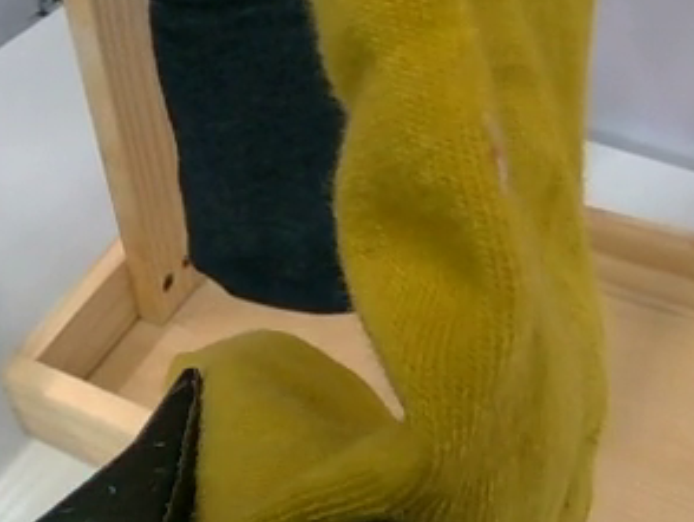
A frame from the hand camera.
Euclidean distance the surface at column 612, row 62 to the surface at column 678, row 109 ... 53 millimeters.
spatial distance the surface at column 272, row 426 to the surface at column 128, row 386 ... 397 millimeters.
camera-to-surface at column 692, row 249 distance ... 504 millimeters.
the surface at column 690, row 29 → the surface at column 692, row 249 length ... 178 millimeters.
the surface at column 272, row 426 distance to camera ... 116 millimeters.
